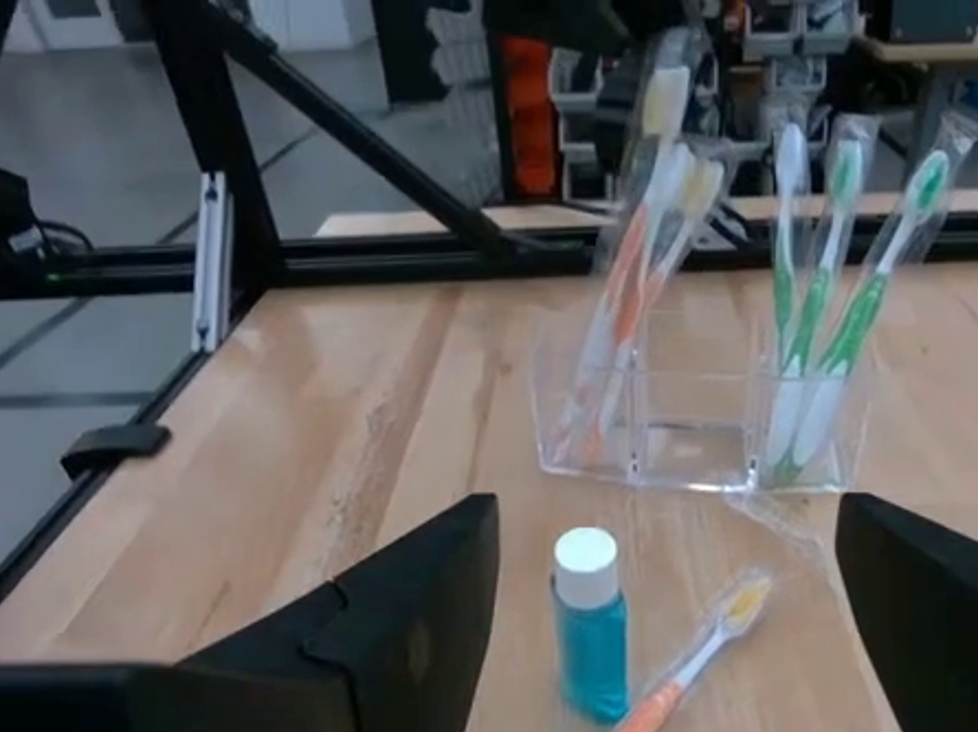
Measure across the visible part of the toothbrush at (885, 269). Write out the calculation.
Real size ≈ 17.2 cm
Edge pixels: (789, 465), (944, 152)
Size in pixels = √((944 - 789)² + (465 - 152)²) = 349 px
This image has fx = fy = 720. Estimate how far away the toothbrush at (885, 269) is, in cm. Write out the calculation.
Depth = focal length × real size / size in pixels = 720 × 17.2 / 349 = 35.5 cm
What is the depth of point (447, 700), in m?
0.082
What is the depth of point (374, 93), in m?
3.762
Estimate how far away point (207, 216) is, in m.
0.576
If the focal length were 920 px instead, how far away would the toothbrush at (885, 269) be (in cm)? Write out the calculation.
Depth = focal length × real size / size in pixels = 920 × 17.2 / 349 = 45.3 cm
